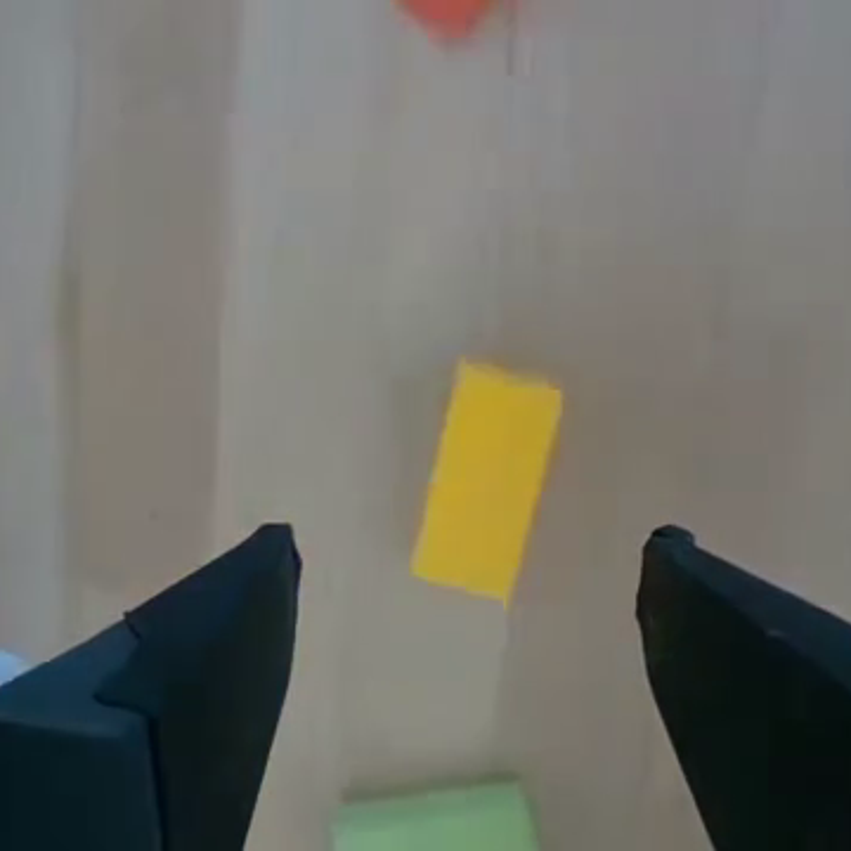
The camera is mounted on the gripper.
[INFO] the yellow block width (real): 3 centimetres
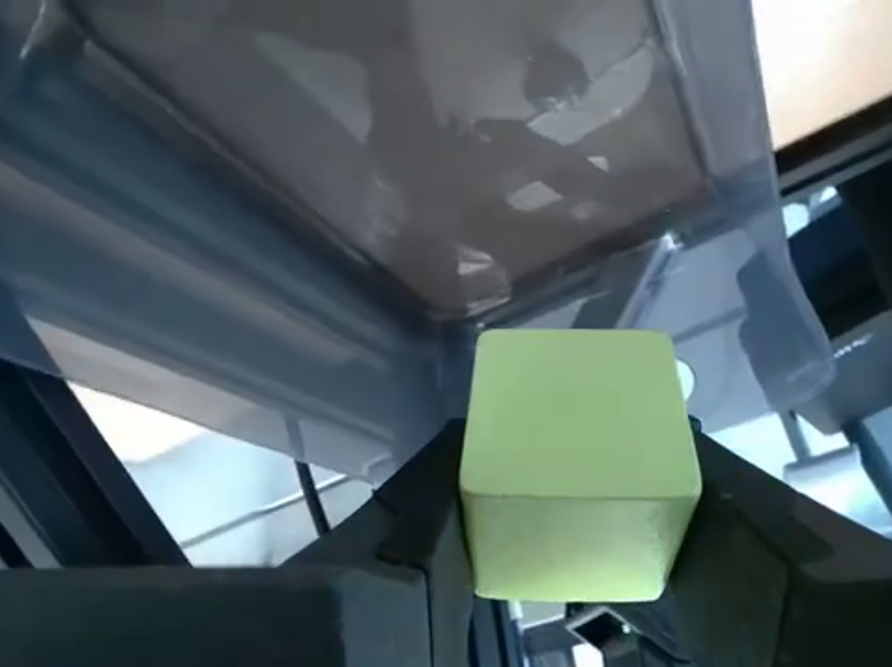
[INFO] the light green block width (real): 3 centimetres
